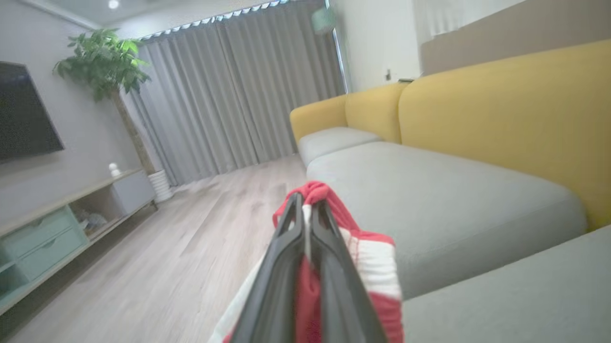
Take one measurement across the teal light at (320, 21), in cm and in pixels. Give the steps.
Actual size ≈ 27.2 cm
Edges: (312, 25), (334, 16)
Size in the image = sqrt((334 - 312)^2 + (25 - 16)^2) = 24 px
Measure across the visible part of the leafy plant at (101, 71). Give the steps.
Actual size ≈ 64.2 cm
Edges: (92, 32), (107, 97)
Size in the image = sqrt((107 - 92)^2 + (97 - 32)^2) = 67 px
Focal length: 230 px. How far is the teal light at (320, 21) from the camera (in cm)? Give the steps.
Distance from the camera = focal length * actual size / size in the image = 230 * 27.2 / 24 = 260.7 cm
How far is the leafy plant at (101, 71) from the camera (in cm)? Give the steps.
Distance from the camera = focal length * actual size / size in the image = 230 * 64.2 / 67 = 220.4 cm
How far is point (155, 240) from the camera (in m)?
1.796
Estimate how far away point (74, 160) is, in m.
2.044
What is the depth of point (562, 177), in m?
0.636
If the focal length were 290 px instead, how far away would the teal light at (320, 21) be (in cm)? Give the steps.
Distance from the camera = focal length * actual size / size in the image = 290 * 27.2 / 24 = 328.7 cm
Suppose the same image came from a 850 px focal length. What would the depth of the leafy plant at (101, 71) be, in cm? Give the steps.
Distance from the camera = focal length * actual size / size in the image = 850 * 64.2 / 67 = 814.5 cm
